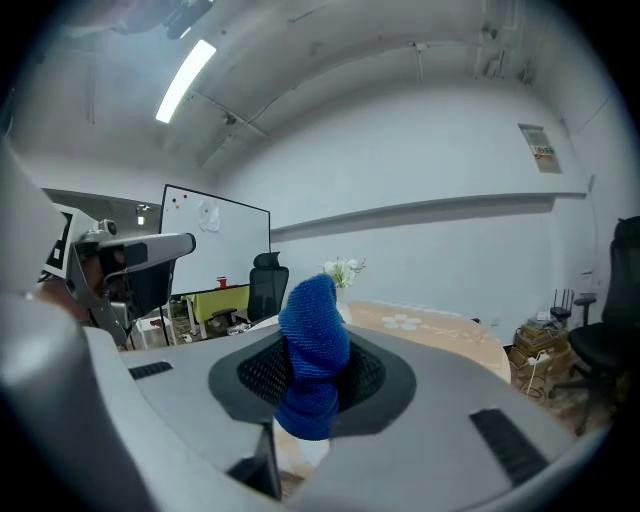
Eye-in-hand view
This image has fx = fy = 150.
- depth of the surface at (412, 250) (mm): 1229
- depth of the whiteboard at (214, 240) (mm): 1236
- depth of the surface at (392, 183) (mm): 1182
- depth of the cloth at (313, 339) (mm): 64
